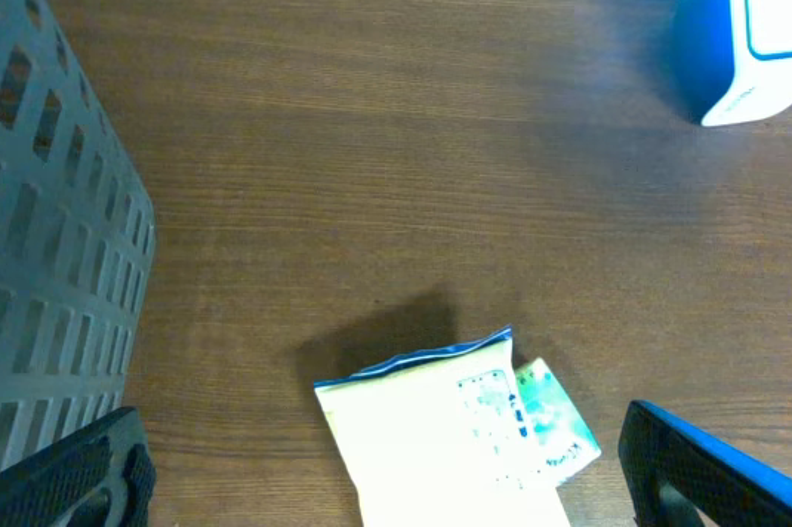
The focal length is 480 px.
<question>which direction should the robot hand go, and how much, to face the grey slotted basket located at x=34, y=215 straight on
(in meters) Round it. Answer in JSON. Use signs: + is left and down.</question>
<answer>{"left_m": 0.14, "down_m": -0.01}</answer>
<question>how much further forward from fingertips to the grey slotted basket located at x=34, y=215
(in meters) Round it. Answer in JSON.</question>
<answer>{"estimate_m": 0.10}</answer>
